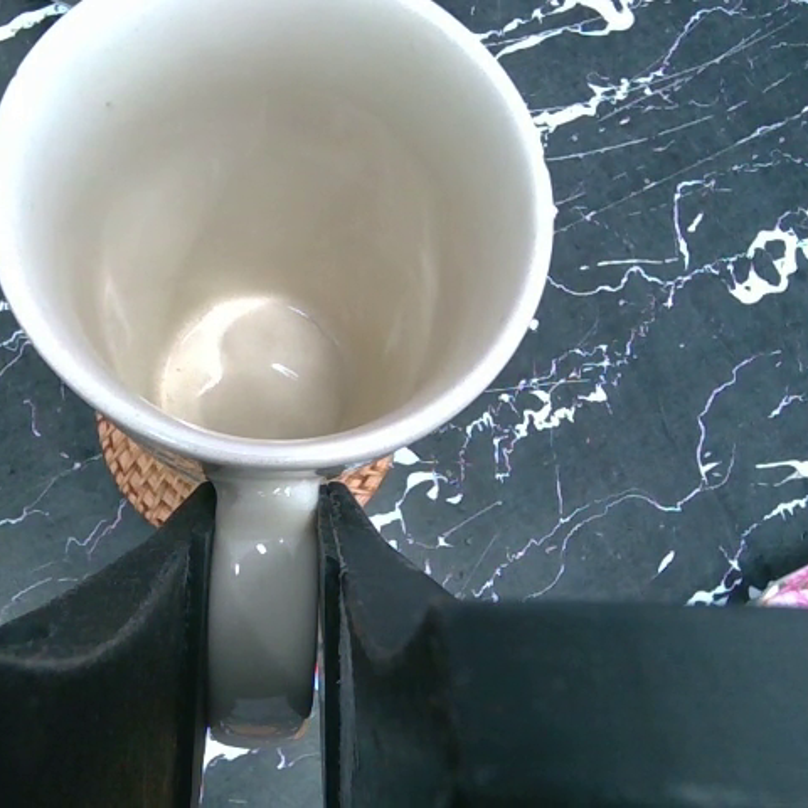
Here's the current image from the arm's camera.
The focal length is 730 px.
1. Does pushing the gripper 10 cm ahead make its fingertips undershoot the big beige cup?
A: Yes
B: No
B
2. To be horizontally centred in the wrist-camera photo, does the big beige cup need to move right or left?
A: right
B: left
A
